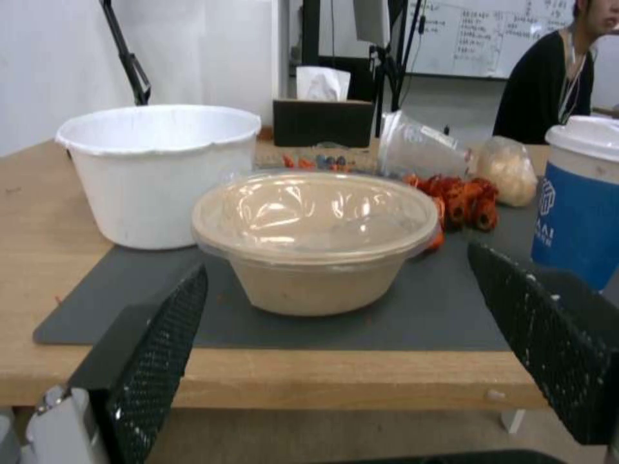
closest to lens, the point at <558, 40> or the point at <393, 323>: The point at <393, 323>.
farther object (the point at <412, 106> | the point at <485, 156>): The point at <412, 106>.
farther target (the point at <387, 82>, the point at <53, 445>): The point at <387, 82>.
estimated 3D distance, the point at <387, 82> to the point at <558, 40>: 1150 mm.
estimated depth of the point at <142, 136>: 453 mm.
